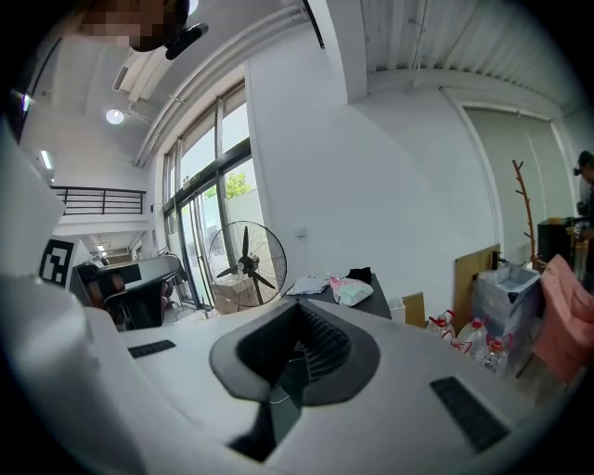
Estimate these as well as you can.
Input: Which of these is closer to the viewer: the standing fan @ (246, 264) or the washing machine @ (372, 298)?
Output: The closer one is the washing machine.
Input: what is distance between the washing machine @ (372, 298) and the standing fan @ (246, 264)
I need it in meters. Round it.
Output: About 1.07 meters.
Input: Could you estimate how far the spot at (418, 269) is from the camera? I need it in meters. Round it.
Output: Roughly 1.05 meters from the viewpoint.
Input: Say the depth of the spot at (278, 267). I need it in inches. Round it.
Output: About 57 inches from the camera.
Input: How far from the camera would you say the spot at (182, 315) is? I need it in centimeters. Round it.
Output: Its depth is about 250 centimeters.
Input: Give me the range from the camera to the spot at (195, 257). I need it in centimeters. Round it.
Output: It's about 279 centimeters away.
